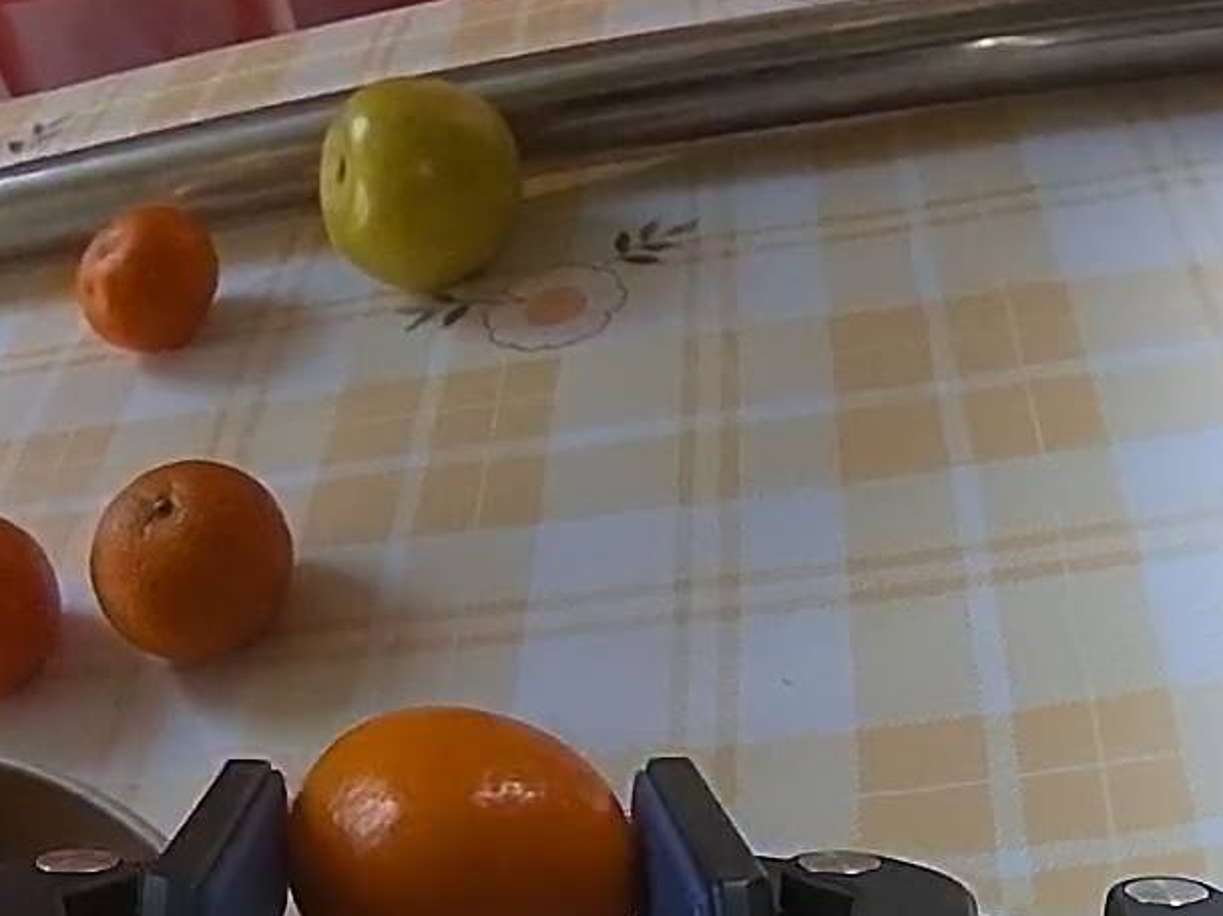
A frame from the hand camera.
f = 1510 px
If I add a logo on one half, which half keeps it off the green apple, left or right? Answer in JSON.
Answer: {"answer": "right"}
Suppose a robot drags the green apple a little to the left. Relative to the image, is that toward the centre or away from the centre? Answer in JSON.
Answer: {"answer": "away from the centre"}
